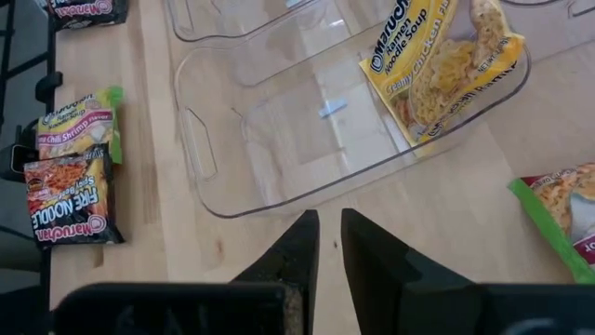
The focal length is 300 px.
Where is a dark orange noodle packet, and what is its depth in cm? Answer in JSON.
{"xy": [71, 180], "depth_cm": 36.9}
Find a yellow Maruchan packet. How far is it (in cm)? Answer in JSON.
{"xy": [434, 65], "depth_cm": 23.9}
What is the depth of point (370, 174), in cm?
31.0
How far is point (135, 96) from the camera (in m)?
0.442
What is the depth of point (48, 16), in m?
0.529
